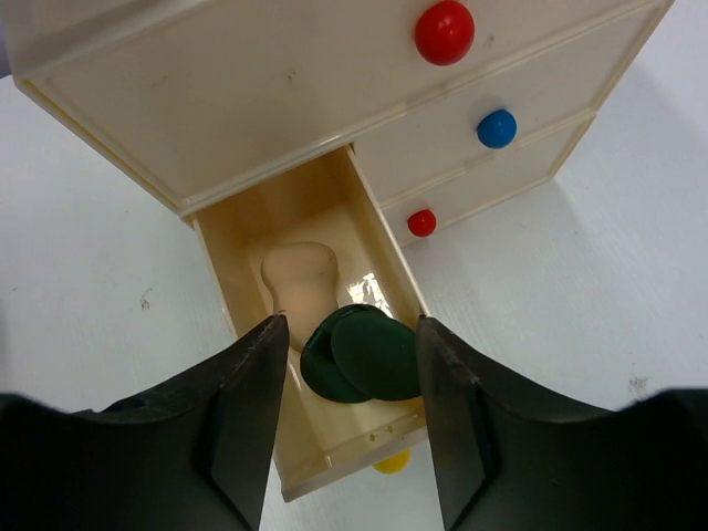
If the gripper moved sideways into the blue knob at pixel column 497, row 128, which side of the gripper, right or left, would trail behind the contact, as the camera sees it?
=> left
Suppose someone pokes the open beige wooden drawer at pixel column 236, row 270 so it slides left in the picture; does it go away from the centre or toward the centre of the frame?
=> away from the centre
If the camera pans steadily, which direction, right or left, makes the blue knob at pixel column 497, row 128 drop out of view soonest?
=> left
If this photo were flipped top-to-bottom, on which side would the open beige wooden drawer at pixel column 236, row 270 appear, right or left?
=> left
